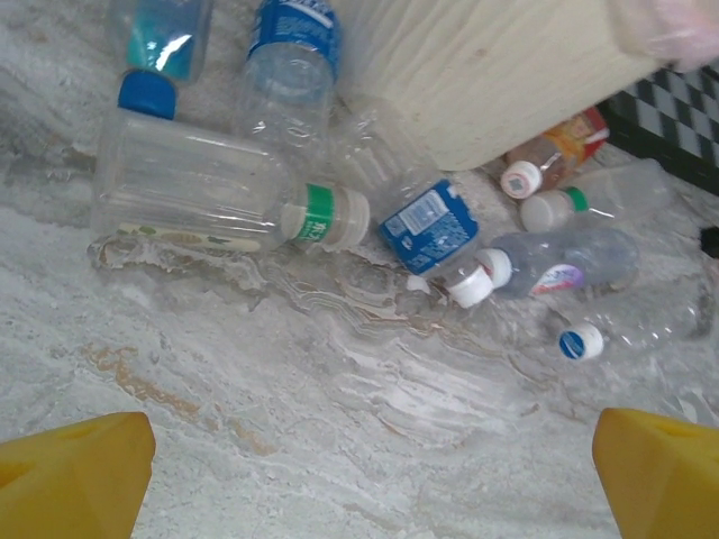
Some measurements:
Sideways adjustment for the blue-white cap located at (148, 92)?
Approximately 12.7 centimetres to the left.
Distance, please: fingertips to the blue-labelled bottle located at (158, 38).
I estimate 26.5 centimetres.
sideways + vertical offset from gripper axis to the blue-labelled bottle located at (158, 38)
Move the gripper 12.4 centimetres to the left and 8.4 centimetres up.
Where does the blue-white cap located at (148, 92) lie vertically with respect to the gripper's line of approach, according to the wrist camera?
Go 5.6 centimetres up.
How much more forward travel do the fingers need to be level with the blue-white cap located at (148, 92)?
Approximately 19.9 centimetres.
